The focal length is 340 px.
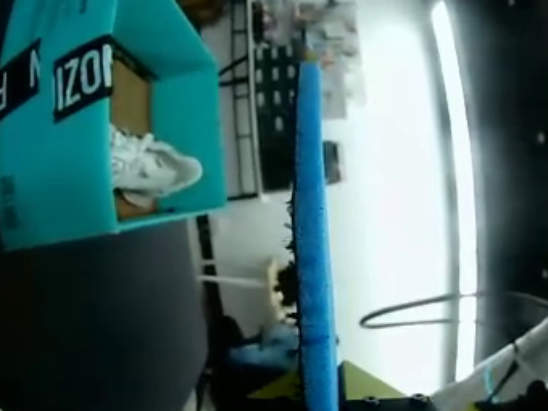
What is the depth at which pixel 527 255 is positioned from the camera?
8.611ft

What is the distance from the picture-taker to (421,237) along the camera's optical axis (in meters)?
3.082

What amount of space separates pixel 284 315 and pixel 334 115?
5.764 ft

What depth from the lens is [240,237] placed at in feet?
10.377

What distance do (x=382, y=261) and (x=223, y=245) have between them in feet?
5.007

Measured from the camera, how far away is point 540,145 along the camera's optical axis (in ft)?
7.843

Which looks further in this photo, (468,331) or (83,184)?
(468,331)

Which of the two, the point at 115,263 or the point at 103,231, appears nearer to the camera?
the point at 103,231

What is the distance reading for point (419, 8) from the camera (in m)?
3.064

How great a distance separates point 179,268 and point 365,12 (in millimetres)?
3355

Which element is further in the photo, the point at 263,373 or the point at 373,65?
the point at 373,65

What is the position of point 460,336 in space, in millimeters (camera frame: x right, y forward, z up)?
(1833, 2852, -1303)

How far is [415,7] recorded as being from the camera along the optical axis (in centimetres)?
306.4

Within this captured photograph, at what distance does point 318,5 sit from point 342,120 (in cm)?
128.3

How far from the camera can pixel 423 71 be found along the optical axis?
3062 mm

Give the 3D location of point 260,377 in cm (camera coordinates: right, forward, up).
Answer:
(-12.0, 199.2, -109.7)

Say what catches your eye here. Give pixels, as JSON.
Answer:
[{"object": "insole", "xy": [310, 258]}]

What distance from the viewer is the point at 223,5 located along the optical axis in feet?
9.738
